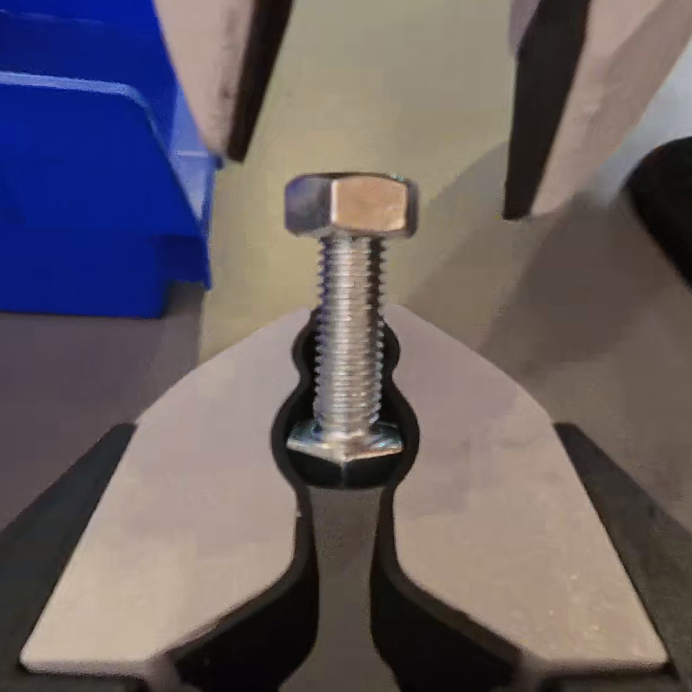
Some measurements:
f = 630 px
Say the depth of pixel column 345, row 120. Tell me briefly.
I'd estimate 32 cm.
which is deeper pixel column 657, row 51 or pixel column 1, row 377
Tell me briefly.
It would be pixel column 1, row 377.
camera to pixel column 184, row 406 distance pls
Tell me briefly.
Around 10 cm.
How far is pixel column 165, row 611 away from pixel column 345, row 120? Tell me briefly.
Estimated: 29 cm.
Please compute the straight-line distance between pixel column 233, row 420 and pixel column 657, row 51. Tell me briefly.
7 cm
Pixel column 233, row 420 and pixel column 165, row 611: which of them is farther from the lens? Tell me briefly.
Pixel column 233, row 420.
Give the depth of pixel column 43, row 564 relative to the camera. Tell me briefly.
7 cm, roughly.
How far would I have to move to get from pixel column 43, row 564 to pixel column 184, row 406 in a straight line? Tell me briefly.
Looks like 3 cm.
